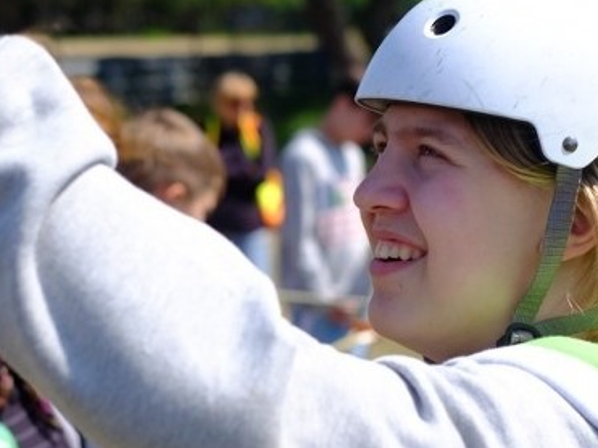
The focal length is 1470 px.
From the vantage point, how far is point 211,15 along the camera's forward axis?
73.0 meters

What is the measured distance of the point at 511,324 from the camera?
152cm

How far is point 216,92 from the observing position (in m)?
9.03

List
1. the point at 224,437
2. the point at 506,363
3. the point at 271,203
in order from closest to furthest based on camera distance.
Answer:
the point at 224,437 → the point at 506,363 → the point at 271,203

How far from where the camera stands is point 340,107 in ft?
24.2

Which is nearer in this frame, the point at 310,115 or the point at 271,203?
the point at 271,203

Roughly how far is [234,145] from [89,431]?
7675 millimetres

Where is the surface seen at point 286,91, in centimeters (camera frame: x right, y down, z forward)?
(-29, -295, 3261)

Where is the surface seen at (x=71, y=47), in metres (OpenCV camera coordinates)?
(-9.32, -7.24, 59.98)

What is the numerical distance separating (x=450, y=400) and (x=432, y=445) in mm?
67

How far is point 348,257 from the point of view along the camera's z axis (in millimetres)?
7439

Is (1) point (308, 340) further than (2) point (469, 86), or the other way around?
(2) point (469, 86)

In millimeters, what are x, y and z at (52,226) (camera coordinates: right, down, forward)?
(-185, 2, 1099)

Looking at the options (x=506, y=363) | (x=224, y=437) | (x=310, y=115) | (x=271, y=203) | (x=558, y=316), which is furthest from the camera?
(x=310, y=115)

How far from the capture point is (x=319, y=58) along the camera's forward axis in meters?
33.5

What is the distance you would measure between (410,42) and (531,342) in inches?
15.2

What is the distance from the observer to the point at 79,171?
1.12m

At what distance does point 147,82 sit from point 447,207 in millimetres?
29247

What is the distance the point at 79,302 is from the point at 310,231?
20.6 feet

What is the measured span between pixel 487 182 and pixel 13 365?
1.96 ft

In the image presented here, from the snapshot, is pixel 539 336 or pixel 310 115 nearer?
pixel 539 336

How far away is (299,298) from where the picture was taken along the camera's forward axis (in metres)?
7.25

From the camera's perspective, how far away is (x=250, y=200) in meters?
8.43
